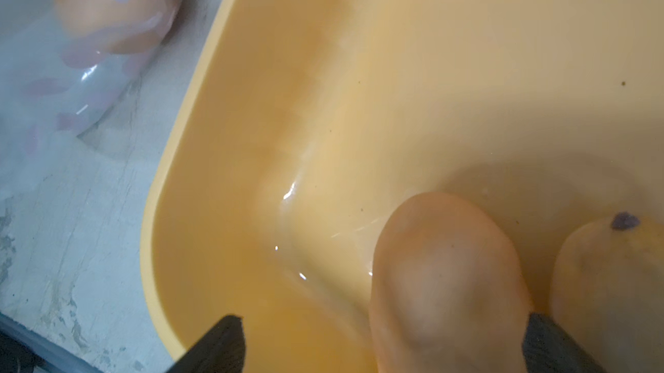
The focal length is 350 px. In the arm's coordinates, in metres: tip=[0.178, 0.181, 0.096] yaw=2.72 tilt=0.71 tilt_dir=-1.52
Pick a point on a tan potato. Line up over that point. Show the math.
Tan potato: pixel (448, 305)
Where the gripper would land: (415, 310)
Error right in the picture: about 0.011 m
Error up in the picture: about 0.003 m
Picture right, in the arm's axes = (cos(yaw), sin(yaw)) = (cos(2.72), sin(2.72)) = (-0.912, 0.409)
Picture up, in the arm's axes = (-sin(yaw), cos(yaw)) = (-0.409, -0.912)
Move = error right * picture right + error up * picture up = 0.011 * (-0.912, 0.409) + 0.003 * (-0.409, -0.912) = (-0.011, 0.002) m
New position = tip + move = (0.178, 0.181) + (-0.011, 0.002) = (0.167, 0.183) m
Length of the move = sqrt((-0.011)^2 + 0.002^2) = 0.011 m
Lined up before moving (within 0.02 m)? 0.011 < 0.02, so yes
